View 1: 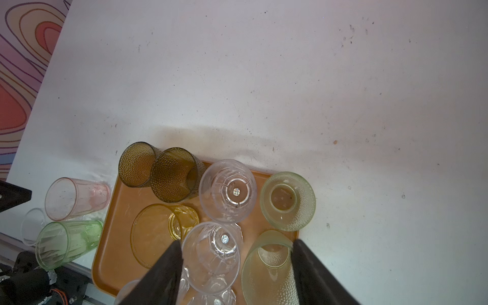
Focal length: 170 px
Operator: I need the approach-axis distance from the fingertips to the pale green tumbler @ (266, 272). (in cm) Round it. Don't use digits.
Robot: nine centimetres
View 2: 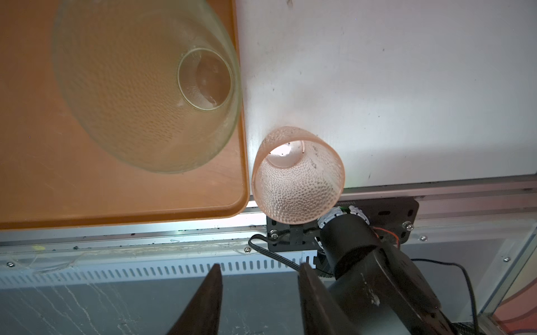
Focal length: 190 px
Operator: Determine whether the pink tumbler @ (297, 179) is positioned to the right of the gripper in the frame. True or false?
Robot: true
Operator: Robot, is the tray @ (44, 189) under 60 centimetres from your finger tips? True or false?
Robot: true
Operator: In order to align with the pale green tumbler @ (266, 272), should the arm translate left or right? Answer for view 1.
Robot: right
